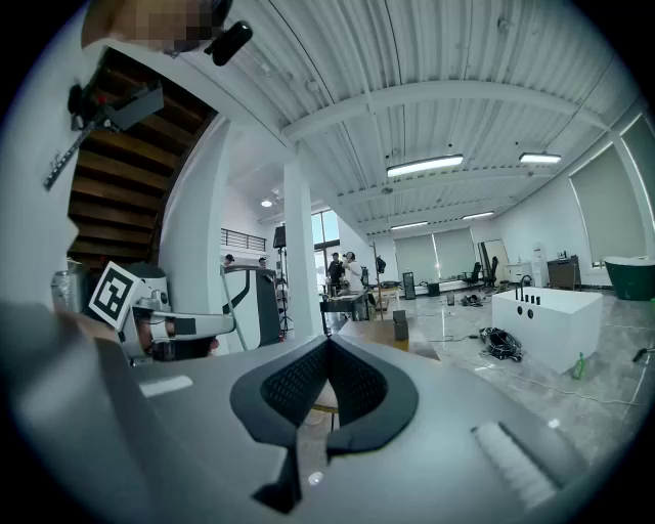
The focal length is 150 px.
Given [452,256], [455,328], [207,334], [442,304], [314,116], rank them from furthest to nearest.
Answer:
[452,256] > [442,304] > [455,328] > [314,116] > [207,334]

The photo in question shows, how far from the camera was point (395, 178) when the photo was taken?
260.8 centimetres

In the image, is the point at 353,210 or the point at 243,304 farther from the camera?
the point at 353,210

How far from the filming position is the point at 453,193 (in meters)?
3.08

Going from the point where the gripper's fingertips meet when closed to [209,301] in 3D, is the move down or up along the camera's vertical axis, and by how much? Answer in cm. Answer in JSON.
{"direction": "down", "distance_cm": 20.5}

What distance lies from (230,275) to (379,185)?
295.2cm

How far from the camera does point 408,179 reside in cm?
259.5

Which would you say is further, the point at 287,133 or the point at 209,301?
the point at 287,133

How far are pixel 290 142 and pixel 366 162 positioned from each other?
4.245ft

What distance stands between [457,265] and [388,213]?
2.96 m

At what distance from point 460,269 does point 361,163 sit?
4.66 metres

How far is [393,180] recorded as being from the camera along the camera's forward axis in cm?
268.0

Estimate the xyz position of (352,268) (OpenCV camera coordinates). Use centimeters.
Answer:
(45.0, 17.6, 308.7)

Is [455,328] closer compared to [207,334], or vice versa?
[207,334]

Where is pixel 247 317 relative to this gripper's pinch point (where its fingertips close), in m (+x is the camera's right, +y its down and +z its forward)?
(-0.760, 0.481, 1.172)

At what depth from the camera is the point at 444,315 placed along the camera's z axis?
282.1 cm

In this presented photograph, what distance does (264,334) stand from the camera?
4.542ft

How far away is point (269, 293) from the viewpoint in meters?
1.57

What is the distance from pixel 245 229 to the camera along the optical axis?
23.661 ft

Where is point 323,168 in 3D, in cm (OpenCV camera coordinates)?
(-10.3, -148.9, 229.5)

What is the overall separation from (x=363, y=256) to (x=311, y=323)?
14.309 ft

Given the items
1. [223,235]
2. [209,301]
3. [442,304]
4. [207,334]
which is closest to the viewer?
[207,334]

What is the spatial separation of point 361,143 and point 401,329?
2.25 m

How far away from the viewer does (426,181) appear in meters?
2.46

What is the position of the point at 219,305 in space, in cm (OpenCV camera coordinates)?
(-72.4, 29.8, 86.4)

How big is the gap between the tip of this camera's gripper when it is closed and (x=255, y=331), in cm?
152.7

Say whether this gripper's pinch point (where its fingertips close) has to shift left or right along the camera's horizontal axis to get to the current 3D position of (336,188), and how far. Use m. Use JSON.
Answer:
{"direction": "right", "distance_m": 0.125}
